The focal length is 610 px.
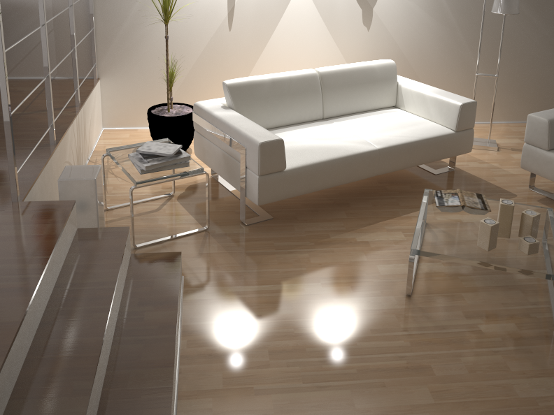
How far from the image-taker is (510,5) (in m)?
4.43

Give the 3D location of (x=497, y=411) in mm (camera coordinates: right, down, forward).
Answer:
(836, 755, 2520)

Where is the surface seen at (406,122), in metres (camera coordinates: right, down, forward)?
(0.92, -0.60, 4.30)

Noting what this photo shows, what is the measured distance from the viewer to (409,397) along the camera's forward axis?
2.57 metres

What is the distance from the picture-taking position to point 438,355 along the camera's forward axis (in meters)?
2.78

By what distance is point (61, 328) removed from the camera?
2389 millimetres

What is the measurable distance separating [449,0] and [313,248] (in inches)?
109

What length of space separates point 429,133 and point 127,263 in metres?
2.22

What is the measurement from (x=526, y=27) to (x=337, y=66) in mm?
2025

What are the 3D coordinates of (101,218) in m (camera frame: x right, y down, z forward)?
(-0.94, 0.05, 3.33)

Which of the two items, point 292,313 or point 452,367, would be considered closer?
point 452,367

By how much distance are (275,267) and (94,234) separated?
95cm

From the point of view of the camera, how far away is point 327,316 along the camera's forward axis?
3.00m

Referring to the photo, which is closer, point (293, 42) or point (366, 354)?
point (366, 354)

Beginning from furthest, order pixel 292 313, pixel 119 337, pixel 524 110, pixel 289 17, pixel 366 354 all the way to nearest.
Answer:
pixel 524 110
pixel 289 17
pixel 292 313
pixel 366 354
pixel 119 337

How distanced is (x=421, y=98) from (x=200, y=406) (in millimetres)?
2817

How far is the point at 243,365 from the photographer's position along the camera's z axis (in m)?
2.70

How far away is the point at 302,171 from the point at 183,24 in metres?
2.01

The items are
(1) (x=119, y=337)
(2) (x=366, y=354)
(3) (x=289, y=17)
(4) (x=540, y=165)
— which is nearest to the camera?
(1) (x=119, y=337)

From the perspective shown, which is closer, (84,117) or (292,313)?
(292,313)

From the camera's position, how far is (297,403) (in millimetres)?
2524

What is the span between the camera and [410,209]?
399cm

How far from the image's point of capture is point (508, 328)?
2.96m
